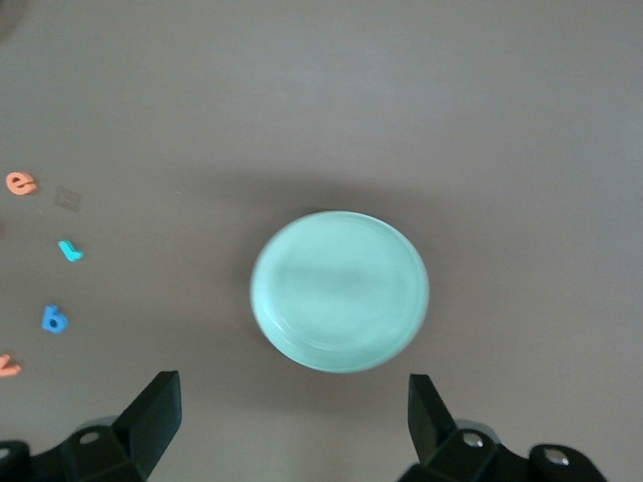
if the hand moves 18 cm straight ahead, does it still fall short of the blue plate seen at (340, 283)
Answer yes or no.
Yes
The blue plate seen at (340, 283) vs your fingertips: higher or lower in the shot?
Higher
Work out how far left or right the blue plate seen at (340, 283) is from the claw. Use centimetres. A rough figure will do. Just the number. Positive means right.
+3
